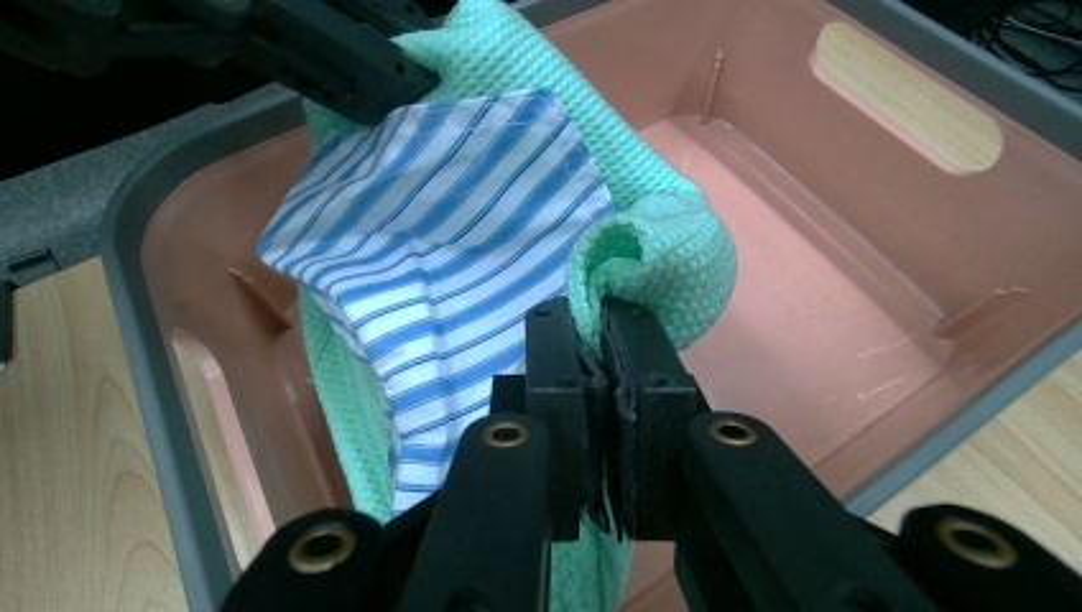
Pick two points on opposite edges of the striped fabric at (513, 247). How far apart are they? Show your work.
True size ≈ 7.1 cm
Edges: (346, 336), (608, 198)
Apparent size = √((608 − 346)² + (336 − 198)²) = 296 px
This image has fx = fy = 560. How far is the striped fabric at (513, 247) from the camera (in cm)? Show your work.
Distance from the camera = focal length × true size ÷ apparent size = 560 × 7.1 ÷ 296 = 13.4 cm
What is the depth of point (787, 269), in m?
0.24
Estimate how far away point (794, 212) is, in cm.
25.8
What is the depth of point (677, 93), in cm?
28.2
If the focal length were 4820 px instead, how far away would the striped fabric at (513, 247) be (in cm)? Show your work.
Distance from the camera = focal length × true size ÷ apparent size = 4820 × 7.1 ÷ 296 = 115.6 cm
